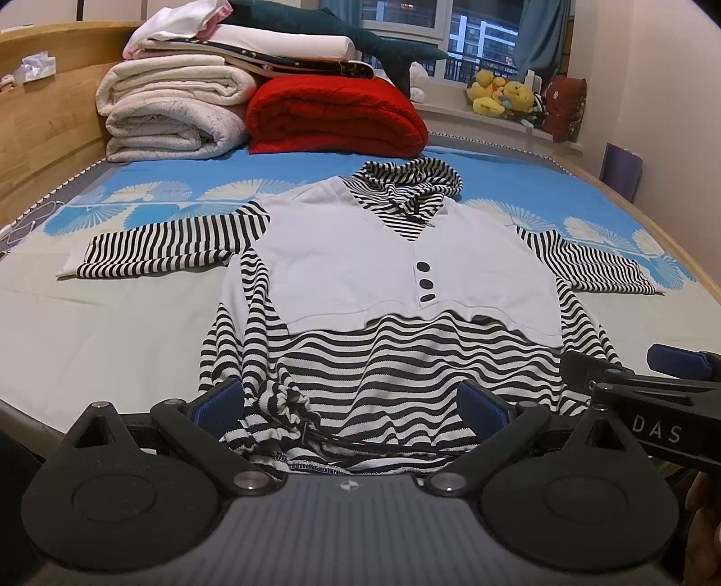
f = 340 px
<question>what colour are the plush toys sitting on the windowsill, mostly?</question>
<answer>mostly yellow</answer>
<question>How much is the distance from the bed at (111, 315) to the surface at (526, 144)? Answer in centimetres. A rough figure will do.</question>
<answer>180 centimeters.</answer>
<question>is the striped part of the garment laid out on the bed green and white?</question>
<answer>No, the stripes are black and white.</answer>
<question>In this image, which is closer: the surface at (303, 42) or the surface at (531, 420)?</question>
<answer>The surface at (531, 420).</answer>
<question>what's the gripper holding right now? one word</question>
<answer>nothing</answer>
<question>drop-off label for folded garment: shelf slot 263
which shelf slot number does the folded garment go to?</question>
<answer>The folded garment goes to shelf slot 263.</answer>
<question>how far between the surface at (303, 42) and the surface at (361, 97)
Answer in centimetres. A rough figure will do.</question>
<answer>32 centimeters.</answer>
